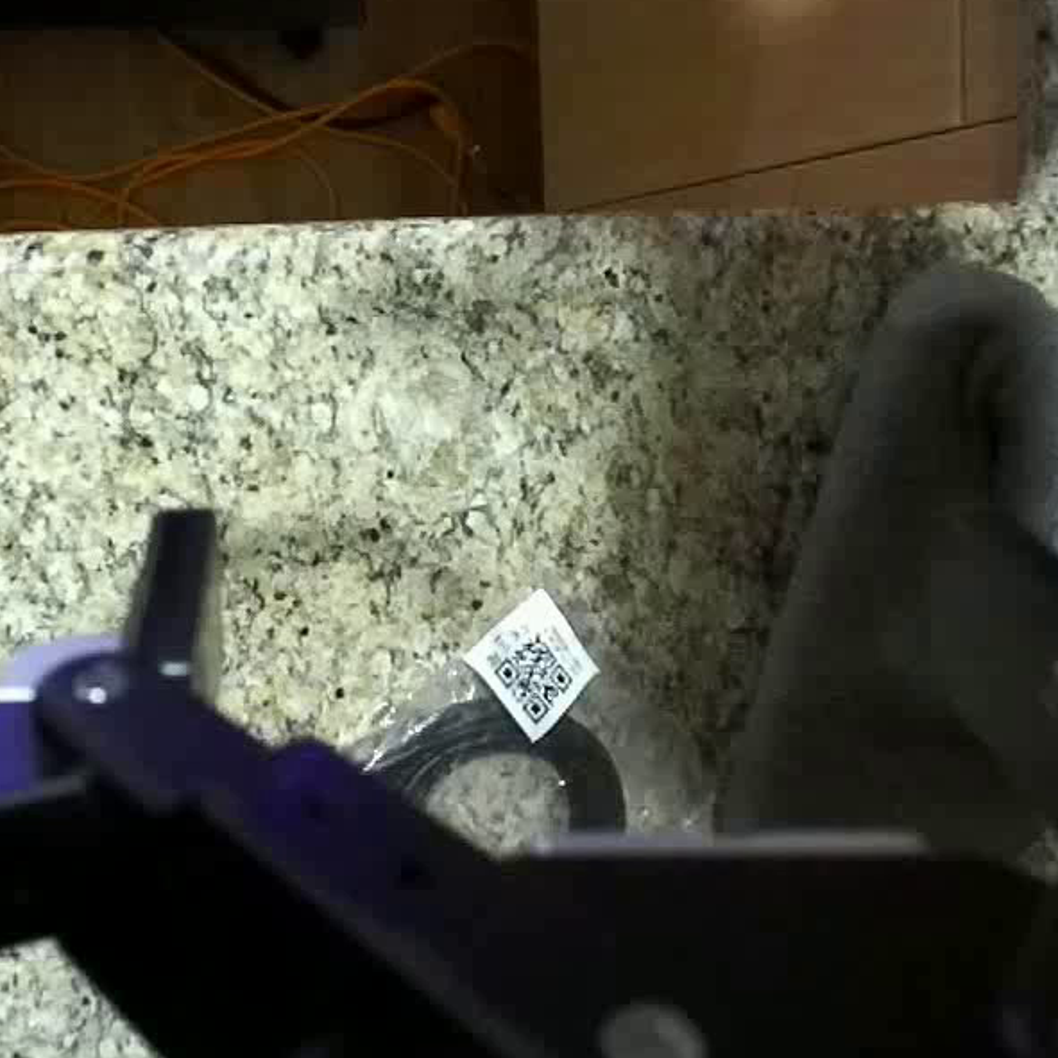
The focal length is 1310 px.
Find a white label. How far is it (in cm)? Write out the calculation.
Position in the image: (532, 661)
Opposite edges: (502, 622), (569, 705)
Apparent span = √((569 - 502)² + (705 - 622)²) = 107 px
True span ≈ 5.0 cm
Distance = focal length · true span / apparent span = 1310 · 5.0 / 107 = 61.2 cm
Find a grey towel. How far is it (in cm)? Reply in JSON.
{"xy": [1010, 416], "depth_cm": 61.2}
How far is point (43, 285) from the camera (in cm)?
54.9
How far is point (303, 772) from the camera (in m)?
0.095
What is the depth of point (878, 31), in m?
0.834
